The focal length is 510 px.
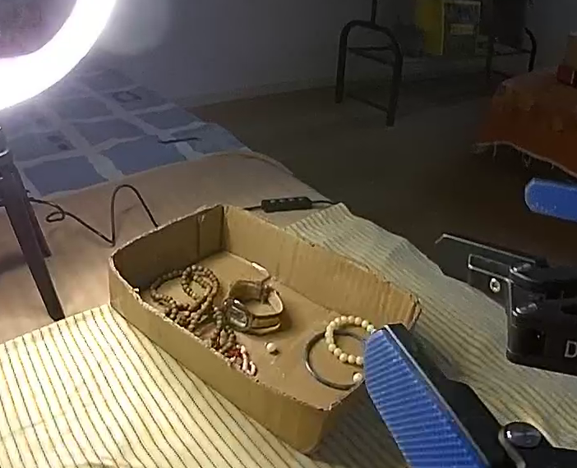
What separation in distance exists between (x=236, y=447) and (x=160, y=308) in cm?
17.3

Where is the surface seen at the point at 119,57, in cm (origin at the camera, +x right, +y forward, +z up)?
(-60.9, 172.1, 65.5)

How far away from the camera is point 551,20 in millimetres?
2615

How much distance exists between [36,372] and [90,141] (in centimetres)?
58.7

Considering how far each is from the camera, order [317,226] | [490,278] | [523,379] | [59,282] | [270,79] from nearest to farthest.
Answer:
[490,278] < [523,379] < [59,282] < [317,226] < [270,79]

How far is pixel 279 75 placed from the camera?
2.225 meters

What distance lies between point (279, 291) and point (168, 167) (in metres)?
0.347

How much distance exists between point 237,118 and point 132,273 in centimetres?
154.6

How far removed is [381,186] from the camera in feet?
5.133

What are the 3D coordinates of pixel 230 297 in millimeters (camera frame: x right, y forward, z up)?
(-56, 498, -63)

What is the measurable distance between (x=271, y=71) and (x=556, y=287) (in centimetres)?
216.4

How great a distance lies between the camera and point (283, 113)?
2052mm

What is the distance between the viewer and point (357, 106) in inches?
87.23

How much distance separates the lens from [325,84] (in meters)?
2.409

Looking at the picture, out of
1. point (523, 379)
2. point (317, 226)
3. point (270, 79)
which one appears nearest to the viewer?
point (523, 379)

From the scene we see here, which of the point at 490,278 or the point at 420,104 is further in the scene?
the point at 420,104

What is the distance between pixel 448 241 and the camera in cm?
20.6

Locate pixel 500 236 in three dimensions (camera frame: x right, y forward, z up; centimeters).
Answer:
(61.5, 136.4, -2.1)

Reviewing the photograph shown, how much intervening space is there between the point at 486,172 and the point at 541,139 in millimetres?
238

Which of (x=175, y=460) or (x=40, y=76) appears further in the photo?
(x=40, y=76)

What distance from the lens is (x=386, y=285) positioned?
1.570 feet

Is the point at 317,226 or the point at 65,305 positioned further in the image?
the point at 317,226

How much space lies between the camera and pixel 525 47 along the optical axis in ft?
9.060
